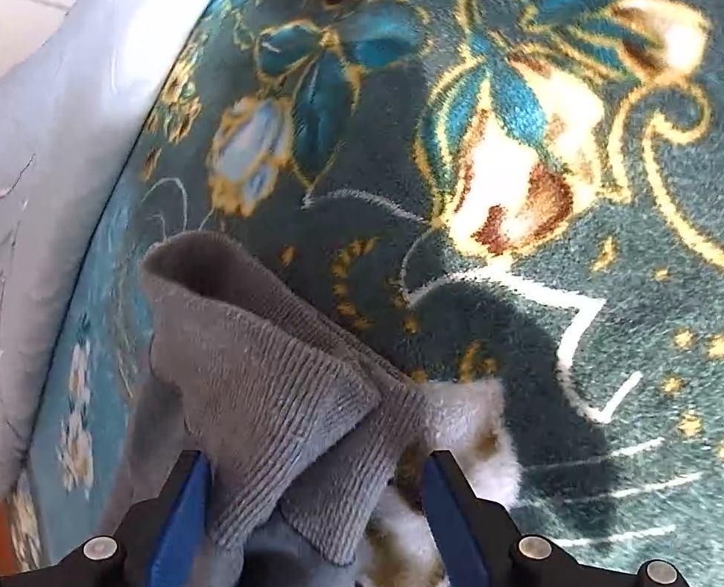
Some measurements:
The spot at pixel 595,84 is how far from the camera?
A) 53 mm B) 204 mm C) 104 mm
C

Determine whether the spot at pixel 445,472 is positioned at a distance of less than 51 mm from the camera.
A) Yes B) No
B

Is the distance from the camera to the spot at pixel 494,310 smaller than the distance from the camera to the spot at pixel 668,330?
A) Yes B) No
B

If I'm looking through this camera, how far away is the spot at pixel 296,13?
A) 420 mm B) 209 mm
B

Depth estimate for the spot at pixel 579,196, please.
A) 165 mm B) 106 mm
B

Compute the depth of the spot at pixel 386,527 in camera coordinates.
A) 130 mm B) 297 mm C) 86 mm D) 196 mm
A

What's the straight distance from the spot at pixel 595,84 over to the spot at pixel 296,13?
A) 169 mm B) 91 mm
A

